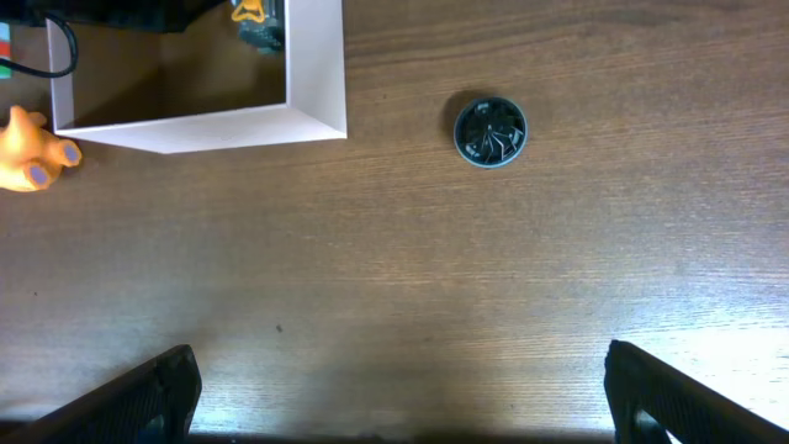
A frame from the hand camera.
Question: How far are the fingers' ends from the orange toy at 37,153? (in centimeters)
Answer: 43.6

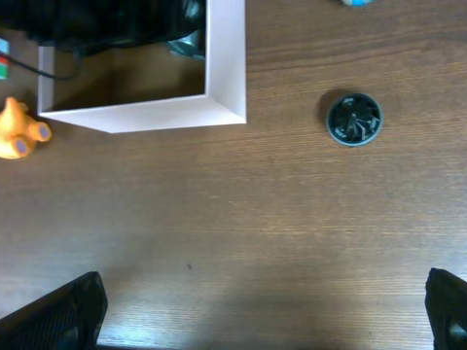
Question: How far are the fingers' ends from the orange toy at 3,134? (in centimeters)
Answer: 44.2

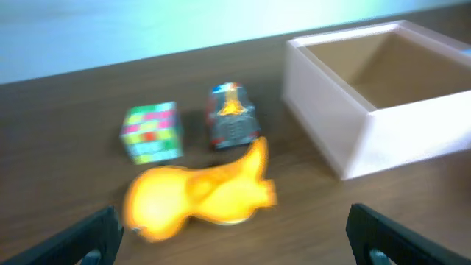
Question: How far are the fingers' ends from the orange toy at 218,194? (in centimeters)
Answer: 12.3

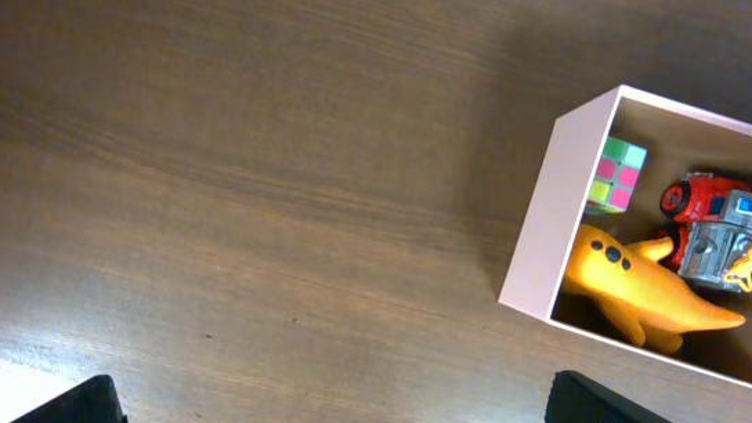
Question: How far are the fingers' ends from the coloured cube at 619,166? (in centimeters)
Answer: 37.7

